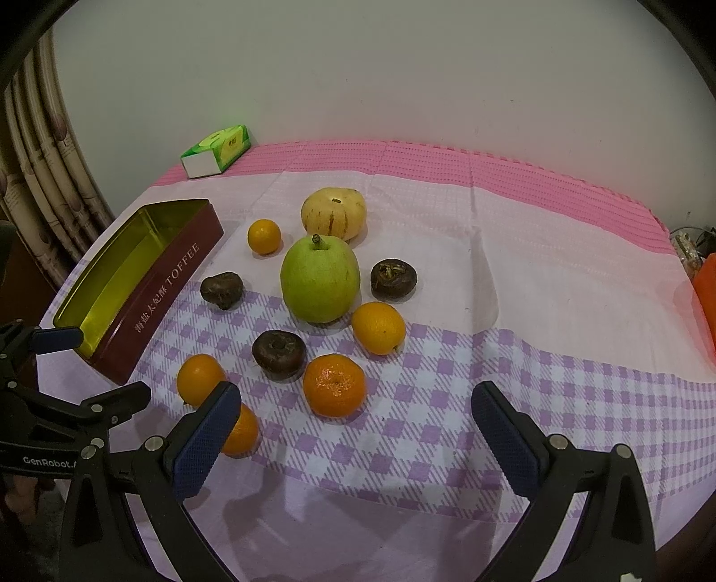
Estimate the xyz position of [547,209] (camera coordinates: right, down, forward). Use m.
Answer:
(0.277, -0.137, 0.311)

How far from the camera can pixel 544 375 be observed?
178mm

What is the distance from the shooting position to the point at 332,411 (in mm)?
160

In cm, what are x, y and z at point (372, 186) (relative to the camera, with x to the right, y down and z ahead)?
(2.2, -16.1, 35.1)

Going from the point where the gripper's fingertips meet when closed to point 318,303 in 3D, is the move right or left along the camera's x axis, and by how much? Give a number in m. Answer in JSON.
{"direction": "left", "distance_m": 0.027}

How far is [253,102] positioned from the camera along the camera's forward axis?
1.420ft

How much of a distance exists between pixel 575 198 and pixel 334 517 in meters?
0.530

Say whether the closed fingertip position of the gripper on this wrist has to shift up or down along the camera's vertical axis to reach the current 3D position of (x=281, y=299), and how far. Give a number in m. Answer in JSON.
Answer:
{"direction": "up", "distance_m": 0.041}

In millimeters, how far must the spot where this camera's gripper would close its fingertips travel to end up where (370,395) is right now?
63

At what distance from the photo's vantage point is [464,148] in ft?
1.382

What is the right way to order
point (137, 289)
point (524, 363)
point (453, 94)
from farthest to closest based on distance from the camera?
point (453, 94) > point (137, 289) > point (524, 363)

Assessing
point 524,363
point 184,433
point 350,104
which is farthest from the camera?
point 350,104

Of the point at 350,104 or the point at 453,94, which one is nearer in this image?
the point at 453,94

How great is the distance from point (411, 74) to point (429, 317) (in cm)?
42.1

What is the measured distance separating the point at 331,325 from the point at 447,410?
0.367 feet

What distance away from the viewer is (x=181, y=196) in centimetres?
41.6

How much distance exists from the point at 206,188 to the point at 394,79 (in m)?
0.385

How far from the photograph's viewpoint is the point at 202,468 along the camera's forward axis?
6.8 centimetres

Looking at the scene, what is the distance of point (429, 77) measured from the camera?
337 millimetres

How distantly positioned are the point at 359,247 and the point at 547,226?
251 millimetres

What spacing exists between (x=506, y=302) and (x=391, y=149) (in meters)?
0.351

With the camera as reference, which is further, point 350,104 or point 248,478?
point 350,104

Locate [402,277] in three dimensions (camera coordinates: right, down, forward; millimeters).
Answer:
(38, -22, 223)

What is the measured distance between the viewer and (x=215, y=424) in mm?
80

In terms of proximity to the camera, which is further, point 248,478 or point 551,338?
point 551,338

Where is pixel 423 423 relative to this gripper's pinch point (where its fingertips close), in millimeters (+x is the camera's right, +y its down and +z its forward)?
(44, 43, 40)

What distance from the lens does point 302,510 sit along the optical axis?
138 millimetres
